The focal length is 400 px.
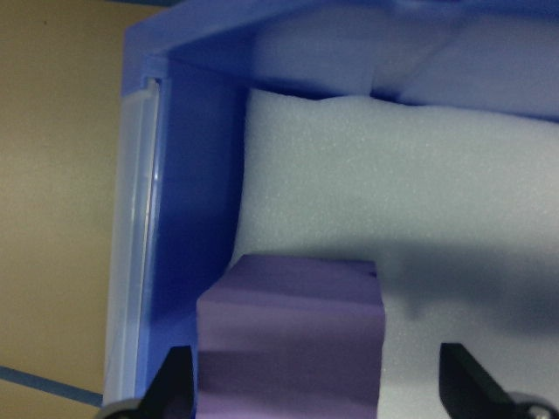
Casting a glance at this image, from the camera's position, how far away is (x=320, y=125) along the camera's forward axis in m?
0.173

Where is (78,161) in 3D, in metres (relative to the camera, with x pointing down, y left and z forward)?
(-0.028, 0.115, 0.227)

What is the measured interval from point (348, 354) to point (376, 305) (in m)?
0.018

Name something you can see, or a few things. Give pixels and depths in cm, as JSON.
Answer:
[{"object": "purple block", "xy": [290, 341], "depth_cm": 12.5}]

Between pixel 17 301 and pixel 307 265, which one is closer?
pixel 307 265

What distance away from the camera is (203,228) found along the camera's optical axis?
0.557ft

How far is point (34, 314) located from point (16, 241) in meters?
0.047

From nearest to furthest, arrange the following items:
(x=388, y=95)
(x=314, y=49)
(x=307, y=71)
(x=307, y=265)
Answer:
1. (x=314, y=49)
2. (x=307, y=71)
3. (x=388, y=95)
4. (x=307, y=265)

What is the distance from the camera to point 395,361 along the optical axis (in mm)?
187

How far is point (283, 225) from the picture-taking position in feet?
0.607

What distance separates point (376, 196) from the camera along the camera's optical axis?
0.176 metres

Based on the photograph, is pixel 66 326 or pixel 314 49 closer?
pixel 314 49

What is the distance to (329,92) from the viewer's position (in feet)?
0.527

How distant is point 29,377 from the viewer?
256mm

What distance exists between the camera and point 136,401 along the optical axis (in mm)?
114

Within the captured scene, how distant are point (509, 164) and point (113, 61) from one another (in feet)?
0.655

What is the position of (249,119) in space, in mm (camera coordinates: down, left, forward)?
(-40, 15, 177)

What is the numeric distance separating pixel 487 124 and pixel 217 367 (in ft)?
0.449
